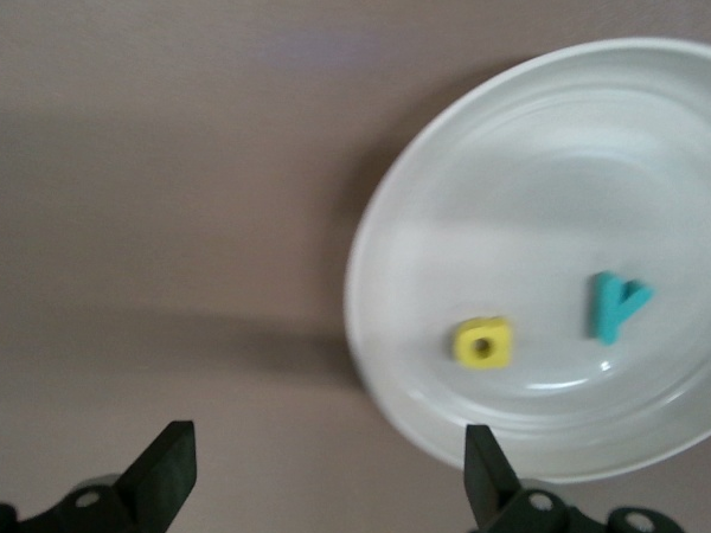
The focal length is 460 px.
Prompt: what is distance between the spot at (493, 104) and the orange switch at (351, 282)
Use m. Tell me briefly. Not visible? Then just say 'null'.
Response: null

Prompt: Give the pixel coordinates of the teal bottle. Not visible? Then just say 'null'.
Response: null

